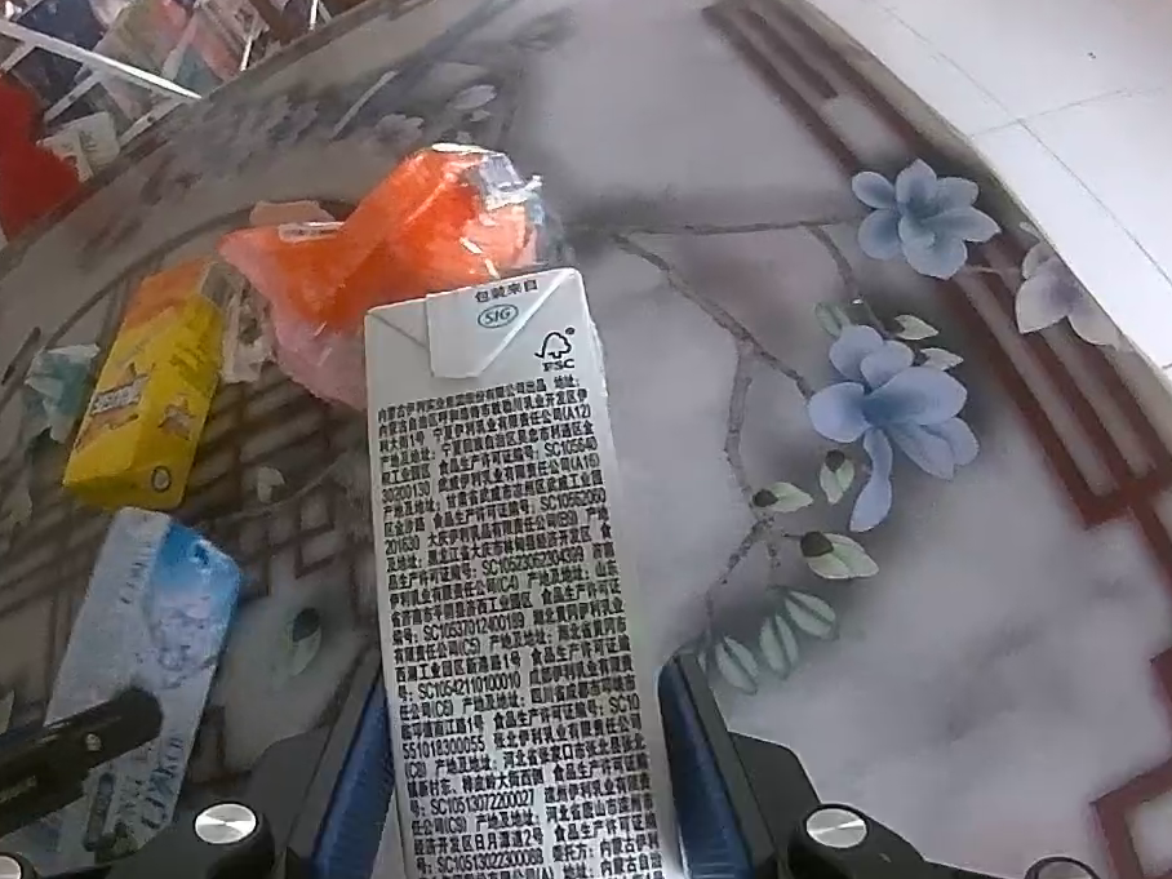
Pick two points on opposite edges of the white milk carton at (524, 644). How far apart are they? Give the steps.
Physical size ≈ 3.5 cm
Edge pixels: (383, 666), (629, 628)
Size in pixels = √((629 − 383)² + (666 − 628)²) = 249 px
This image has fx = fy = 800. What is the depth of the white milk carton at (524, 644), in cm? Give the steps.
Depth = focal length × physical size ÷ size in pixels = 800 × 3.5 ÷ 249 = 11.2 cm
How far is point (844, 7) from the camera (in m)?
1.558
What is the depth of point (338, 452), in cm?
32.5
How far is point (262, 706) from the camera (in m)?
0.277
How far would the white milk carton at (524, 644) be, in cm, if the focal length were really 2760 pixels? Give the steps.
Depth = focal length × physical size ÷ size in pixels = 2760 × 3.5 ÷ 249 = 38.8 cm
